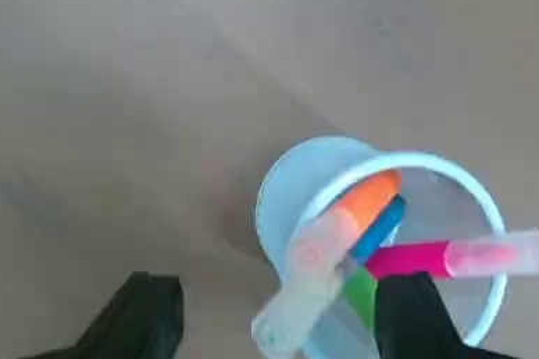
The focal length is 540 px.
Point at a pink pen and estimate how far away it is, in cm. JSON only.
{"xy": [517, 253], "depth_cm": 19.3}
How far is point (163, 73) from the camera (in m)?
0.26
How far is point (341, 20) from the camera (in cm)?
28.1
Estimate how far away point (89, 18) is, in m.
0.25
